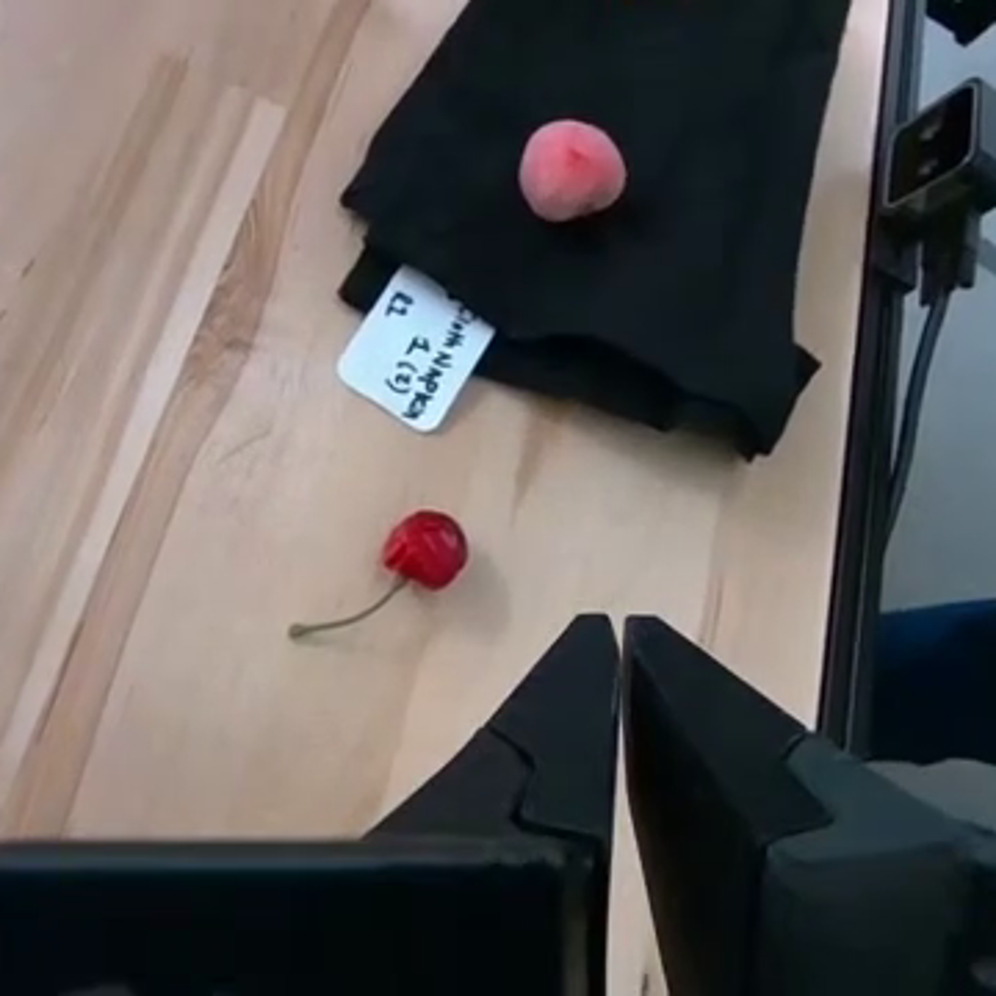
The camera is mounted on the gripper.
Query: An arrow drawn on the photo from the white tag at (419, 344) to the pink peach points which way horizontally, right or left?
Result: right
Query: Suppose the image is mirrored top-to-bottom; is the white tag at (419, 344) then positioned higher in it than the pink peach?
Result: yes
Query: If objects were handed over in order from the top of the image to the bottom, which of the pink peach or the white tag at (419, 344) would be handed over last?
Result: the white tag
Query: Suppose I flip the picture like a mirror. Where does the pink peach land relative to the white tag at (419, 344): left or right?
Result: left
